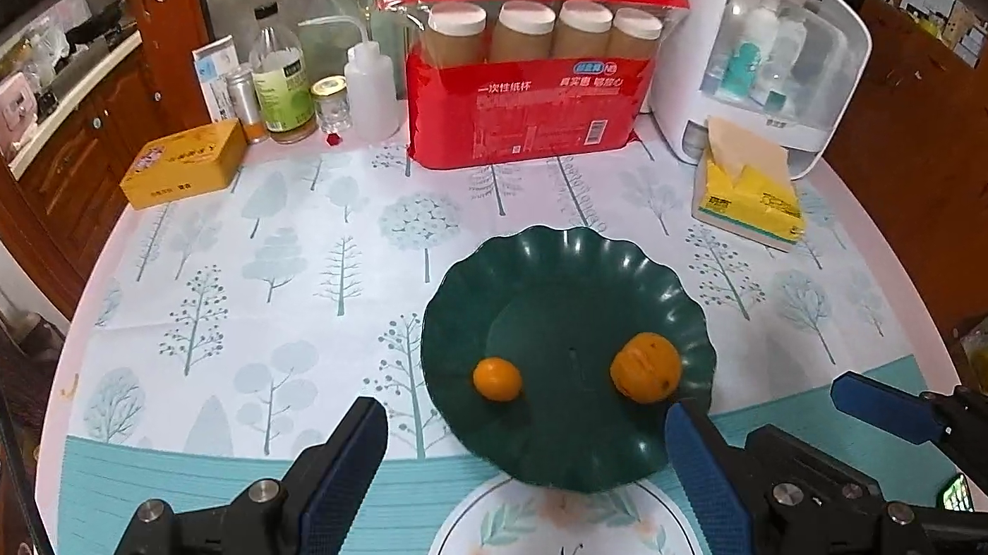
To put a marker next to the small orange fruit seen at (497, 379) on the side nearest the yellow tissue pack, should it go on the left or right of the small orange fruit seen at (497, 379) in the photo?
right
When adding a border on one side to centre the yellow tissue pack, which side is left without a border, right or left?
left
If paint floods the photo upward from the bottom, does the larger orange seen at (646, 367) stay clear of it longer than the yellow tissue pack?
no
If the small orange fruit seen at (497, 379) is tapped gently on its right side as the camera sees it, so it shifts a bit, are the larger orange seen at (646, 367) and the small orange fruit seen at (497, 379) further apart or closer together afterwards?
further apart
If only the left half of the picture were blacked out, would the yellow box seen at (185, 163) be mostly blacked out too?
yes
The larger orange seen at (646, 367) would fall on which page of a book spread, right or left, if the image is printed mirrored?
left
